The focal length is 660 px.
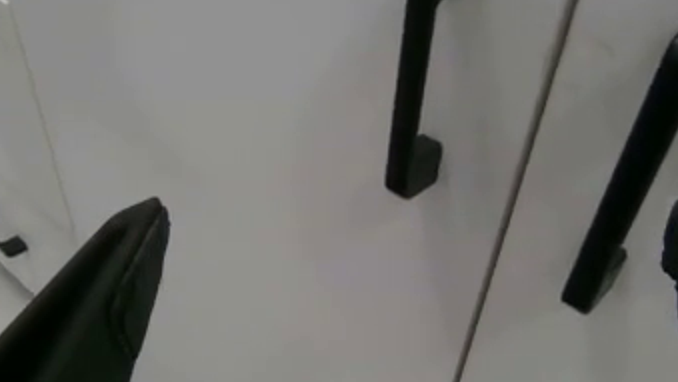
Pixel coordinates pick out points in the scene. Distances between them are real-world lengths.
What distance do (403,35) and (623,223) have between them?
3.47 inches

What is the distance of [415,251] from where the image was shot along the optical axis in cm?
27.0

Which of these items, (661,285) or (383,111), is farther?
(383,111)

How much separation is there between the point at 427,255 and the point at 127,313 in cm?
17.7

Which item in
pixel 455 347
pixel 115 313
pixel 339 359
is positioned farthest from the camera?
pixel 339 359

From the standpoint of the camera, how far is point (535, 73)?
0.195 metres

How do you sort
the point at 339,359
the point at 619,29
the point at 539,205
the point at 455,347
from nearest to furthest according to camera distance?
1. the point at 619,29
2. the point at 539,205
3. the point at 455,347
4. the point at 339,359

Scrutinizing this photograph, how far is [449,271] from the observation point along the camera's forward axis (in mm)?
260

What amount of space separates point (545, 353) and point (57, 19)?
0.345 metres

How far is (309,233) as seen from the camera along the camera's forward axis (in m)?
0.321

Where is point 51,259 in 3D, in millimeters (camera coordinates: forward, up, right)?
(694, -72, -300)

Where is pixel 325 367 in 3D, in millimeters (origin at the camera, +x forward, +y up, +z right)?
(373, -102, -8)

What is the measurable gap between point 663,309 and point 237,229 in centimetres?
23.6

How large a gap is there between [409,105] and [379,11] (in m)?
0.038

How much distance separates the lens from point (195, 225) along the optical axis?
0.407m

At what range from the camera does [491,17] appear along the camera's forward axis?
19.8cm

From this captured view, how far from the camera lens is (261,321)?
1.322 feet

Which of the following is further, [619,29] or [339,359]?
[339,359]

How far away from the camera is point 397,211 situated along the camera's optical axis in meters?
0.267

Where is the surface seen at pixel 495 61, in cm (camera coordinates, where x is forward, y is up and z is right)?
(20.3, 4.0, 4.8)

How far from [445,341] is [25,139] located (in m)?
0.435

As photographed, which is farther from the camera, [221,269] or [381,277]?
[221,269]

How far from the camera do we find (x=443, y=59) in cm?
21.7
